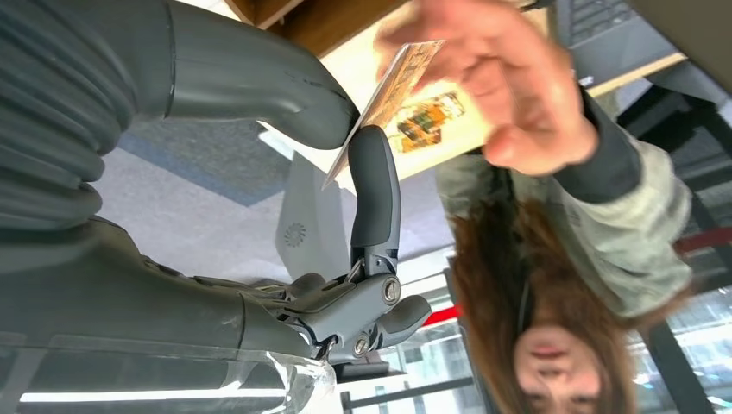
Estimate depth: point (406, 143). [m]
~0.639 m.

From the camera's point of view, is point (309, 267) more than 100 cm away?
Yes.

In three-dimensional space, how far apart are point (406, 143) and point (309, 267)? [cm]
~101.8 cm.

